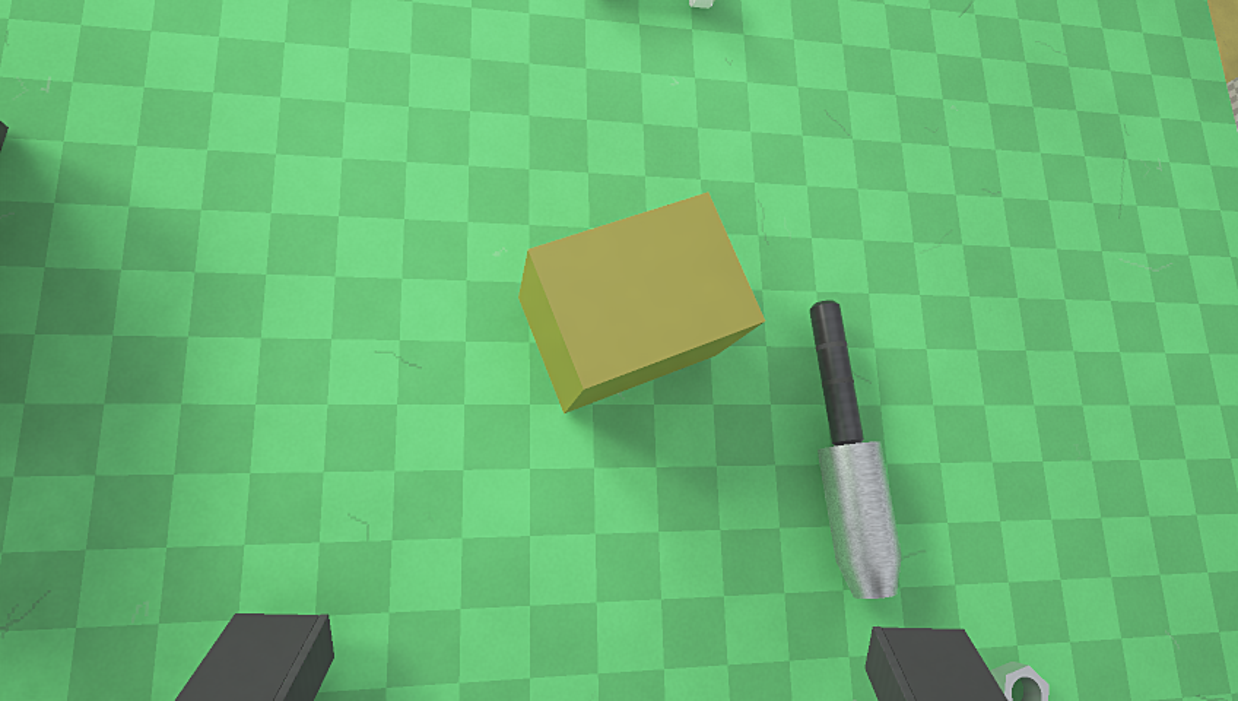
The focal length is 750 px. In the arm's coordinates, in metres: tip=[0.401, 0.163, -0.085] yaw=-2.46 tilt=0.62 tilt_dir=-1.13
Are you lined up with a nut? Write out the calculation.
Nut: at (1028, 679)
Where the gripper would land, going straight down: (589, 629)
Offset right in the picture ~ 0.089 m
Offset up in the picture ~ -0.009 m
Picture right, in the arm's axes = (cos(yaw), sin(yaw)) = (cos(-2.46), sin(-2.46)) = (-0.777, -0.630)
Picture up, in the arm's axes = (-sin(yaw), cos(yaw)) = (0.630, -0.777)
Move = offset right * picture right + offset up * picture up = 0.089 * (-0.777, -0.630) + (-0.009) * (0.630, -0.777) = (-0.075, -0.049) m
Target = tip + move = (0.401, 0.163) + (-0.075, -0.049) = (0.326, 0.114) m
Distance to move = sqrt((-0.075)**2 + (-0.049)**2) = 0.090 m
Lined up (within 0.02 m)? 0.090 >= 0.02, so no
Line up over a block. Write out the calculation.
Block: at (635, 300)
Where the gripper would land, going straight down: (589, 629)
Offset right in the picture ~ 0.002 m
Offset up in the picture ~ 0.056 m
Picture right, in the arm's axes = (cos(yaw), sin(yaw)) = (cos(-2.46), sin(-2.46)) = (-0.777, -0.630)
Picture up, in the arm's axes = (-sin(yaw), cos(yaw)) = (0.630, -0.777)
Move = offset right * picture right + offset up * picture up = 0.002 * (-0.777, -0.630) + 0.056 * (0.630, -0.777) = (0.034, -0.045) m
Target = tip + move = (0.401, 0.163) + (0.034, -0.045) = (0.435, 0.118) m
Distance to move = sqrt(0.034**2 + (-0.045)**2) = 0.056 m
Lined up already (within 0.02 m)? 0.056 >= 0.02, so no
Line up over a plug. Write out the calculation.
Plug: at (853, 472)
Where the gripper would land, going straight down: (589, 629)
Offset right in the picture ~ 0.049 m
Offset up in the picture ~ 0.030 m
Picture right, in the arm's axes = (cos(yaw), sin(yaw)) = (cos(-2.46), sin(-2.46)) = (-0.777, -0.630)
Picture up, in the arm's axes = (-sin(yaw), cos(yaw)) = (0.630, -0.777)
Move = offset right * picture right + offset up * picture up = 0.049 * (-0.777, -0.630) + 0.030 * (0.630, -0.777) = (-0.019, -0.054) m
Target = tip + move = (0.401, 0.163) + (-0.019, -0.054) = (0.382, 0.109) m
Distance to move = sqrt((-0.019)**2 + (-0.054)**2) = 0.057 m
Lined up already (within 0.02 m)? 0.057 >= 0.02, so no
